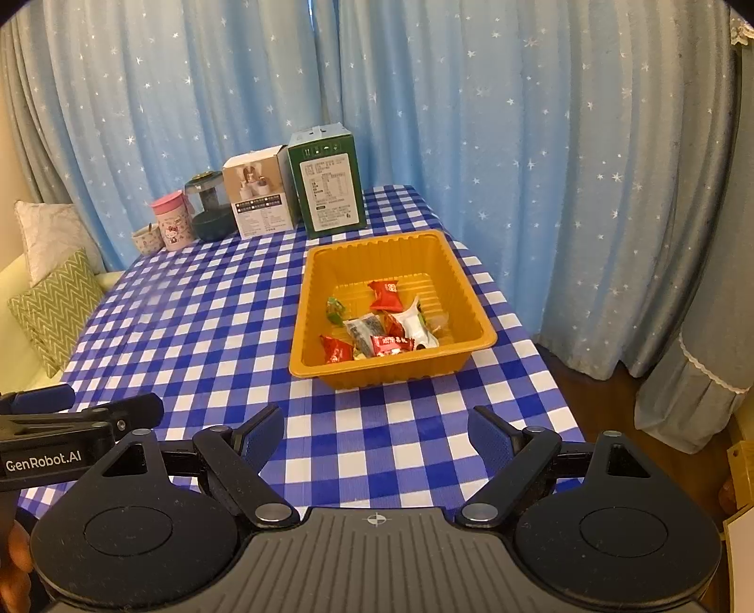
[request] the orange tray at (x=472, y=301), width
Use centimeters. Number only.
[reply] 21.5
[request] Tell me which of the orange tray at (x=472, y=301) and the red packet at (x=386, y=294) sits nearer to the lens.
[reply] orange tray
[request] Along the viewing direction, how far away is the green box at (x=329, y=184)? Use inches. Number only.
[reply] 25.2
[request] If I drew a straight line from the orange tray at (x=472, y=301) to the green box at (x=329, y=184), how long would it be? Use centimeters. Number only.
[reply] 40.1
